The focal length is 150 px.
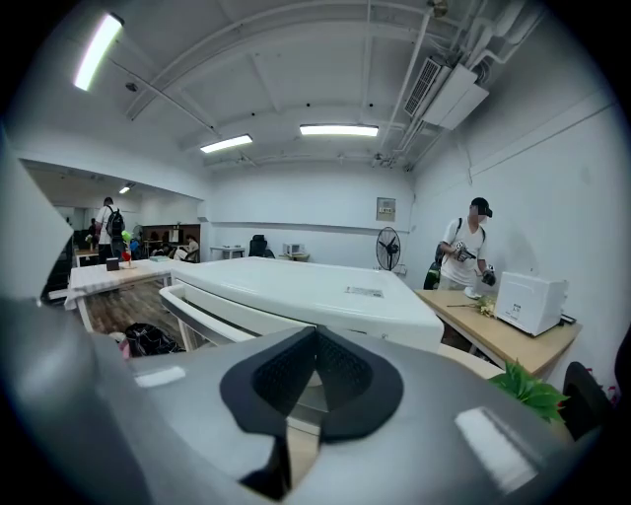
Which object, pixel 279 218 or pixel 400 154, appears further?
pixel 279 218

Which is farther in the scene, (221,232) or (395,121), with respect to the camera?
(221,232)

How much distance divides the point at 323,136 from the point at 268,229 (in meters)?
2.647

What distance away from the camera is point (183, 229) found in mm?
3845

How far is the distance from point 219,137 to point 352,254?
4.036 metres

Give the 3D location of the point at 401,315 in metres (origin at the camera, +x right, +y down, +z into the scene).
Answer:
(0.087, 0.065, 0.129)

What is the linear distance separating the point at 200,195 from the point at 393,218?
5.329 metres

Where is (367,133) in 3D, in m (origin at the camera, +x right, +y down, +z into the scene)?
(0.830, -1.873, 1.926)

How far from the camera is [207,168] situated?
11.586ft

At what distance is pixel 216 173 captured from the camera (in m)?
3.849

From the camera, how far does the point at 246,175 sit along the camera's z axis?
12.248 feet

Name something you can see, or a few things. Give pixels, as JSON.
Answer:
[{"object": "oven", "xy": [296, 291]}]

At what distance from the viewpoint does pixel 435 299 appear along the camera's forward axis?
89.3cm

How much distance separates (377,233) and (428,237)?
121.7cm

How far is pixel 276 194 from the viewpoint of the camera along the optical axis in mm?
3697

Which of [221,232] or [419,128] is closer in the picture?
[419,128]

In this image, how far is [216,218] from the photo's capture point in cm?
401.9

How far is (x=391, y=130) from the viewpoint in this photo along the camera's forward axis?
2198 millimetres
